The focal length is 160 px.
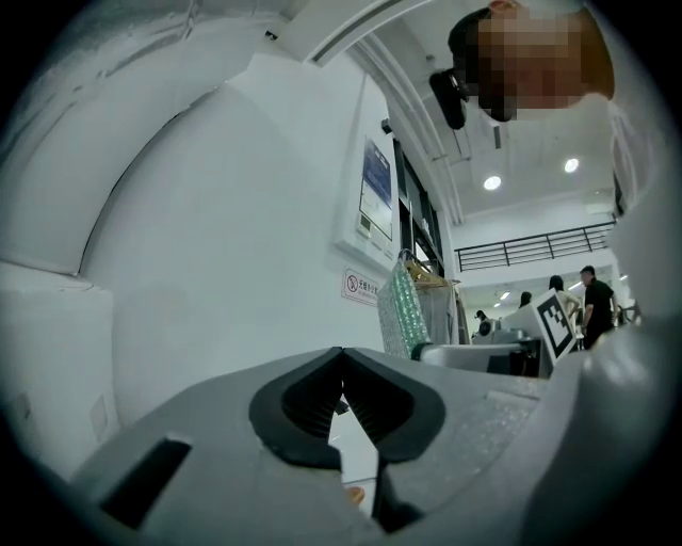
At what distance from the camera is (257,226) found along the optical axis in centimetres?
36.6

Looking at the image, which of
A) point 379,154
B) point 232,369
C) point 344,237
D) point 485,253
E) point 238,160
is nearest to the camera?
point 232,369

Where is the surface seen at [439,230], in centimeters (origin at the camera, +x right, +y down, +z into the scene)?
(305.6, -126.5, 450.0)

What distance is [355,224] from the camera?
0.607 meters

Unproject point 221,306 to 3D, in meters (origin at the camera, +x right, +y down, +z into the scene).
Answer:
(-0.253, 0.074, 0.288)

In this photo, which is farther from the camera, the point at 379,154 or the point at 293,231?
the point at 379,154

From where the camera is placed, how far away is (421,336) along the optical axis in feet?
0.340

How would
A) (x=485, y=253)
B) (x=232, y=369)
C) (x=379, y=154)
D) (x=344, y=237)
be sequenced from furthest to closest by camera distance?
(x=485, y=253) → (x=379, y=154) → (x=344, y=237) → (x=232, y=369)

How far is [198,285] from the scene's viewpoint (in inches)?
10.16

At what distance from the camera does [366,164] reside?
760mm

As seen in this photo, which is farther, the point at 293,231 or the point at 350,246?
the point at 350,246

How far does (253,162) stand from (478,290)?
20.715 ft

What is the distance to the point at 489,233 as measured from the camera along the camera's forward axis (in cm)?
425.2

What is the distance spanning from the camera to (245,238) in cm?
34.2

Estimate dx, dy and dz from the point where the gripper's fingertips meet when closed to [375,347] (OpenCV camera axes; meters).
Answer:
(0.149, 0.297, 0.584)

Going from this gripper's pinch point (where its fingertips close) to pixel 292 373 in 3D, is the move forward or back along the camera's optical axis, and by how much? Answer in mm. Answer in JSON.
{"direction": "back", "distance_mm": 41}

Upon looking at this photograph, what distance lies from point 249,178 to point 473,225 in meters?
6.695

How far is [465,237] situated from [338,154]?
6040mm

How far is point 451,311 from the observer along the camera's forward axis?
3.030 ft

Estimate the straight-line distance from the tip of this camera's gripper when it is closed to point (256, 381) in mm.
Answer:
69

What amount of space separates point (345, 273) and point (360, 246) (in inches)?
4.68

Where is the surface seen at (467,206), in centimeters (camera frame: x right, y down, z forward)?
(446.6, -231.4, 464.3)

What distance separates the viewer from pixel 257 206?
36.8 centimetres

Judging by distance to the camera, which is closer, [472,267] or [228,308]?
[228,308]

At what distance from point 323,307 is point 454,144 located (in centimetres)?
504.2

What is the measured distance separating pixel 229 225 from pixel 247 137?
28.1cm

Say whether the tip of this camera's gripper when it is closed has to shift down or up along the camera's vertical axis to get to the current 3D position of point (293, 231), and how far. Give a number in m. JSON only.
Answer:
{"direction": "up", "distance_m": 0.167}
